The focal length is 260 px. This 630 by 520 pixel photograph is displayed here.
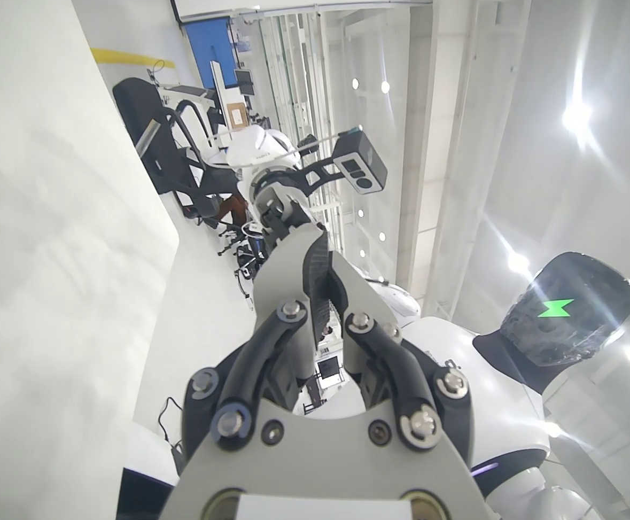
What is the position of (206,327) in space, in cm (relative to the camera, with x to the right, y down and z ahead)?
(-112.2, 70.4, 268.9)

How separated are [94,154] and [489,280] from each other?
4.731 m

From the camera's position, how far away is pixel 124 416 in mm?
319

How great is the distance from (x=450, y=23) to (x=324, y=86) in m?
2.798

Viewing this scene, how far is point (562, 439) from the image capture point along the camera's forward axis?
3366 mm

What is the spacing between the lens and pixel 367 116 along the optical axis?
5.162 metres

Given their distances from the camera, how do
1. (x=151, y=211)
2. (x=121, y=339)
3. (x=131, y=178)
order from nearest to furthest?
(x=121, y=339), (x=131, y=178), (x=151, y=211)

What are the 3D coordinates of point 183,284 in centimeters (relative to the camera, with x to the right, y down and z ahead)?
(-125.3, 23.3, 246.2)

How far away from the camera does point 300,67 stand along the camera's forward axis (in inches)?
200.19

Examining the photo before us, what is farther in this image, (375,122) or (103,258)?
(375,122)

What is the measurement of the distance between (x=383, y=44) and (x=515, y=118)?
2.668m

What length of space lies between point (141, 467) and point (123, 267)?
0.604m

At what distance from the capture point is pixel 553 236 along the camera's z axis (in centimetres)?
284.1

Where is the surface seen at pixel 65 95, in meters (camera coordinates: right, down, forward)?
(-0.372, -0.243, 0.358)

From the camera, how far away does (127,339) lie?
0.373 meters

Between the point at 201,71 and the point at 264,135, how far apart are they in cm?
553.0

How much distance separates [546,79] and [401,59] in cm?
231.2

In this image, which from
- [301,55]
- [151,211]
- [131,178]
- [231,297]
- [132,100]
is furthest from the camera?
[301,55]

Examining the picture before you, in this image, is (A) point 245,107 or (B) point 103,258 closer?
(B) point 103,258

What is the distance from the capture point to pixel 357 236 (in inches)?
260.73

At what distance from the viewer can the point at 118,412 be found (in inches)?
12.27

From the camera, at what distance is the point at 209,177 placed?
137.8 cm

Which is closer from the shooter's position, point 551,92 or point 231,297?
point 551,92
